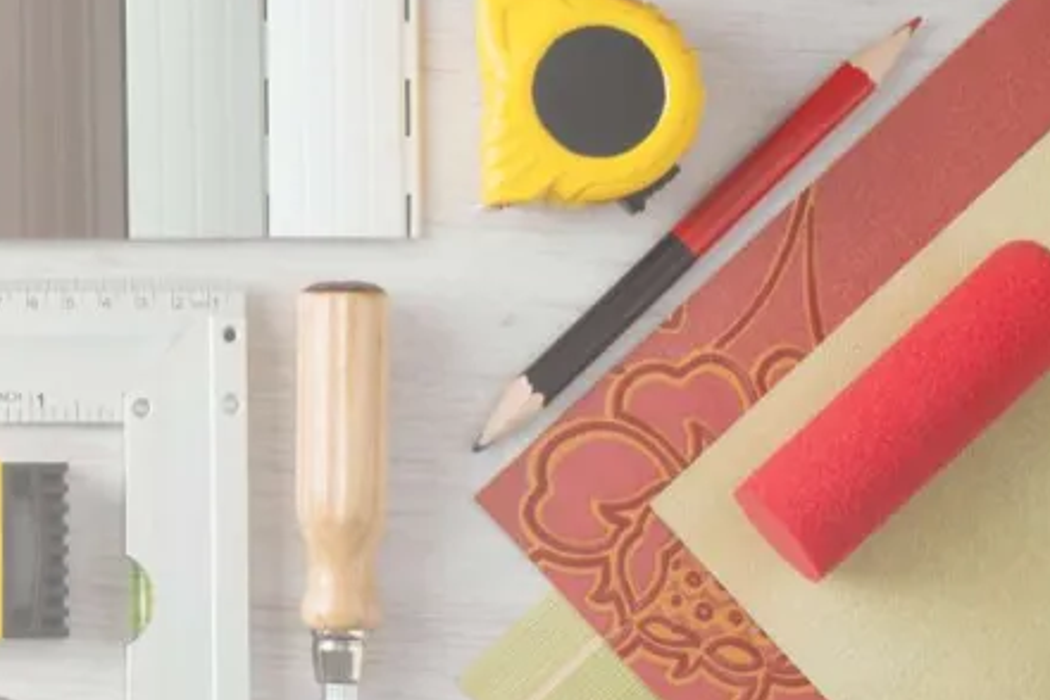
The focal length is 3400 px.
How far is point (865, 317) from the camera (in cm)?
94.4
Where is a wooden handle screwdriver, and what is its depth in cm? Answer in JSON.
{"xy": [339, 541], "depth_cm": 91.6}
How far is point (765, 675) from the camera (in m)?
0.940
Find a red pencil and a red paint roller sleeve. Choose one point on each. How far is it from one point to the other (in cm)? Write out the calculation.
Red pencil: pixel (696, 234), depth ≈ 93.7 cm
Red paint roller sleeve: pixel (915, 408), depth ≈ 91.1 cm
Gap in the image plane ≈ 7.5 cm
Depth gap = 93.7 − 91.1 = 2.6 cm
Distance = √(gap in the image plane² + depth gap²) = √(7.5² + 2.6²) = 7.9 cm
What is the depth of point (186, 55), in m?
0.935
